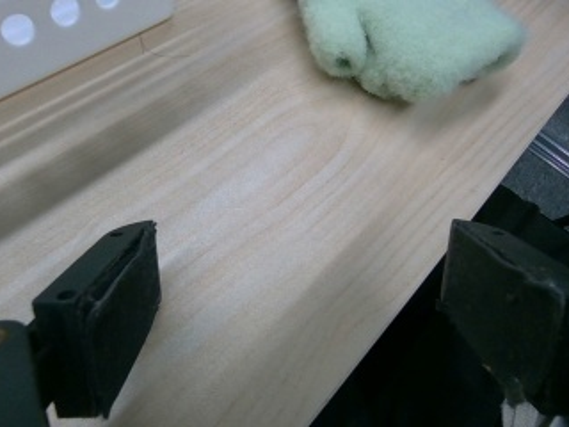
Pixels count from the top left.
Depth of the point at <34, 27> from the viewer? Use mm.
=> Approx. 111 mm
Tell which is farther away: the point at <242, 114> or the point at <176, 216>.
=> The point at <242, 114>
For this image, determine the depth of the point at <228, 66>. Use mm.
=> Approx. 147 mm
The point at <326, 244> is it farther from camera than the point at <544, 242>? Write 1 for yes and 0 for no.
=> 0
